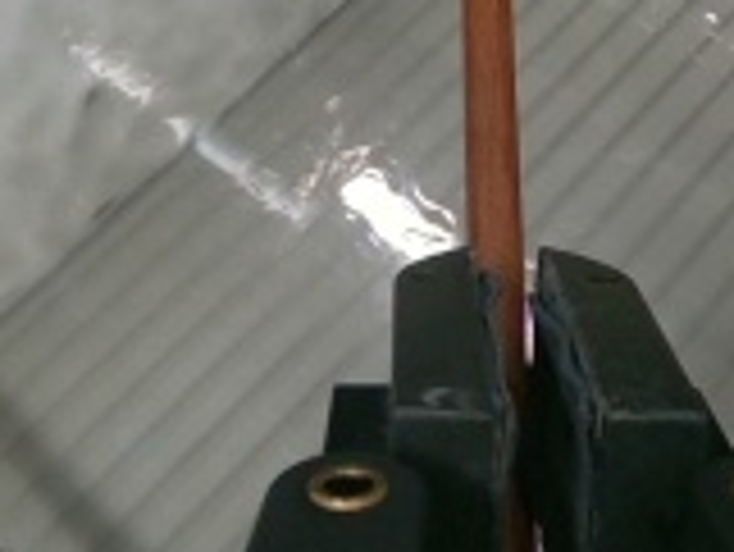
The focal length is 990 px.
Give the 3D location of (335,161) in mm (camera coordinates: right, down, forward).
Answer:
(-7, -27, 235)

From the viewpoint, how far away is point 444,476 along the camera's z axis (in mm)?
71

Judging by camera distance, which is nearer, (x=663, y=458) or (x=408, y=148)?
(x=663, y=458)

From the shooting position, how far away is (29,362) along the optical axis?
22.6cm

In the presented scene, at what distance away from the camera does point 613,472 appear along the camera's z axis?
0.227ft

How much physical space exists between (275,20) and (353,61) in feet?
0.070

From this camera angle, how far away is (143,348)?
0.223m

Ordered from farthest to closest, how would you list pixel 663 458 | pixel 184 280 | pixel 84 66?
pixel 184 280
pixel 84 66
pixel 663 458

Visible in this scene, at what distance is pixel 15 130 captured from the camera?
20.3 cm

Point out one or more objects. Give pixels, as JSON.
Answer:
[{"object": "brown wooden chopstick", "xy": [490, 6]}]

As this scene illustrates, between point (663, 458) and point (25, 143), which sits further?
point (25, 143)

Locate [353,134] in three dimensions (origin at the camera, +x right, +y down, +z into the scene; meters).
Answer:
(-0.003, -0.034, 0.238)

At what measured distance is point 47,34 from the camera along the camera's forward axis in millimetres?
194

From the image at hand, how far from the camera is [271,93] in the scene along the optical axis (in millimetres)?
246

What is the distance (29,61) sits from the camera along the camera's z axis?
0.639ft

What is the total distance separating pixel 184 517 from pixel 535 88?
126mm

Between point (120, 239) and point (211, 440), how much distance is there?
0.055 meters

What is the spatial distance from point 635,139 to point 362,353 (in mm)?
80
